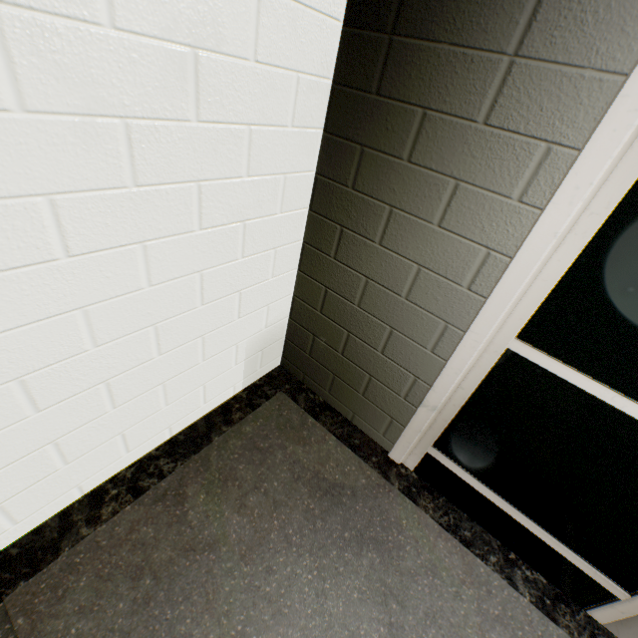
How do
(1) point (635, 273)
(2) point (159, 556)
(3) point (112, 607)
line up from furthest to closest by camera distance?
(2) point (159, 556) > (3) point (112, 607) > (1) point (635, 273)

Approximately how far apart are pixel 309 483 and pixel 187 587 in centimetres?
62

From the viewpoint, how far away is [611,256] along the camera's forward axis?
3.47 feet

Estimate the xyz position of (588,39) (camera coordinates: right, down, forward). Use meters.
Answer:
(0.67, -0.69, 0.79)

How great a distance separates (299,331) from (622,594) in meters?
1.96

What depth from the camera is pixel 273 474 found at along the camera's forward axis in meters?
1.60

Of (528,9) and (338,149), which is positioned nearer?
(528,9)

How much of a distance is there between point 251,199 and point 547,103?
0.97 metres

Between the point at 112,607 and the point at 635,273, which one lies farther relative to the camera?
the point at 112,607

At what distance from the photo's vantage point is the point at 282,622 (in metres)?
1.18

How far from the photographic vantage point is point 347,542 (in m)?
1.43

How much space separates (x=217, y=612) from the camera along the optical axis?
46.1 inches

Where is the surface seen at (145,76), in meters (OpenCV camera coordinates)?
(-0.42, -0.59, 0.77)

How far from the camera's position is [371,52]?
111 cm

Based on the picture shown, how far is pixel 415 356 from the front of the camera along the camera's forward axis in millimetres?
1469

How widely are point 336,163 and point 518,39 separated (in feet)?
2.24

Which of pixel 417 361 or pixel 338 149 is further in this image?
pixel 417 361

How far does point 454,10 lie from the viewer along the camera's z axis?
3.05 ft

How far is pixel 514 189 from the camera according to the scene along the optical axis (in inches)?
39.4

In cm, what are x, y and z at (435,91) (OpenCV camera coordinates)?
(38, -74, 104)

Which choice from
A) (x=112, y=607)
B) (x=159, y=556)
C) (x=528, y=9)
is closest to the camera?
(x=528, y=9)

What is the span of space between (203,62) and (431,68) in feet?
2.28

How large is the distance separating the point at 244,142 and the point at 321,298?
84 cm
